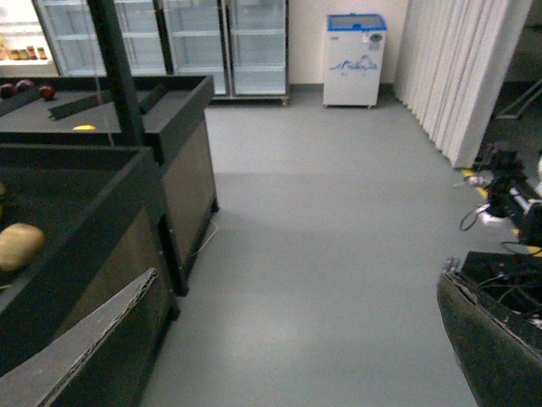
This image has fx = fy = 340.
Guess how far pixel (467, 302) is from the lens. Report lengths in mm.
85 millimetres
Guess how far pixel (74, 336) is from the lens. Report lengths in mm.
71 millimetres
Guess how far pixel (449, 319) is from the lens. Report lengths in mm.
93 millimetres
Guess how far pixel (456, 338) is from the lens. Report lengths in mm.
90 millimetres
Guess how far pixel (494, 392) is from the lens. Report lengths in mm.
78 millimetres
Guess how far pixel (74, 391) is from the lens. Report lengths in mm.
63 millimetres
